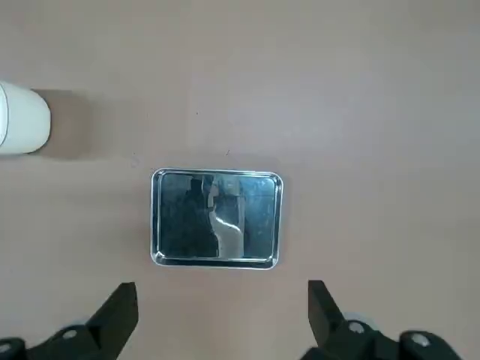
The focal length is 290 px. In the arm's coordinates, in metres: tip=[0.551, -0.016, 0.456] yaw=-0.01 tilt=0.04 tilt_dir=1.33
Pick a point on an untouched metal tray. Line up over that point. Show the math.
Untouched metal tray: pixel (215, 217)
Going straight down, the gripper lands at: (235, 190)
Offset right in the picture ≈ -0.042 m
Offset up in the picture ≈ -0.057 m
Picture right, in the arm's axes = (cos(yaw), sin(yaw)) = (cos(-0.01), sin(-0.01)) = (1.000, -0.010)
Picture up, in the arm's axes = (-sin(yaw), cos(yaw)) = (0.010, 1.000)
Move = offset right · picture right + offset up · picture up = -0.042 · (1.000, -0.010) + (-0.057) · (0.010, 1.000) = (-0.043, -0.057) m
Goal = tip + move = (0.551, -0.016) + (-0.043, -0.057) = (0.508, -0.073) m
Distance to move = √((-0.043)² + (-0.057)²) = 0.071 m
Lined up before moving (within 0.02 m)? 0.071 ≥ 0.02, so no
